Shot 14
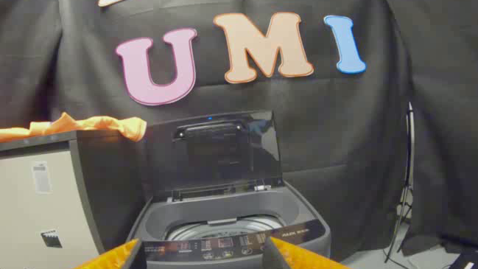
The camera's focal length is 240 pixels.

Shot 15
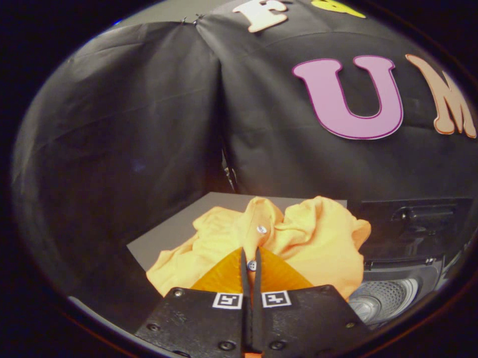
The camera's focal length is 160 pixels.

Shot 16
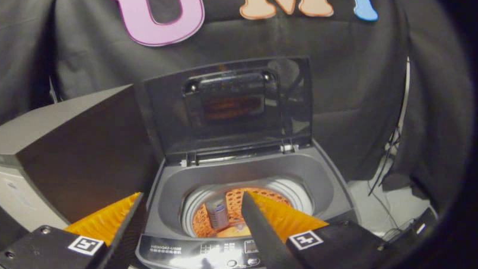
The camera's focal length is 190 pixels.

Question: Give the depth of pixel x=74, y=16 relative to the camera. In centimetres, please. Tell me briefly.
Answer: That's 36.0 centimetres.

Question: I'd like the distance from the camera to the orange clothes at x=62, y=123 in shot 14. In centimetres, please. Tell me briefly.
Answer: The depth is 31.2 centimetres.

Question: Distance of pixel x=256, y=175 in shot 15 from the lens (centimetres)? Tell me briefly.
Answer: Approximately 62.2 centimetres.

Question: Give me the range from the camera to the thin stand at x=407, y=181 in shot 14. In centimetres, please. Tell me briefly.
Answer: Maybe 98.9 centimetres.

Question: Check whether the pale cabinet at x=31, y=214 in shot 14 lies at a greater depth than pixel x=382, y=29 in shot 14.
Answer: No.

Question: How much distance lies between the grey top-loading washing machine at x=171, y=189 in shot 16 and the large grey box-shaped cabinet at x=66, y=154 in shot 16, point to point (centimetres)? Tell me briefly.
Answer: 25.4 centimetres or so.

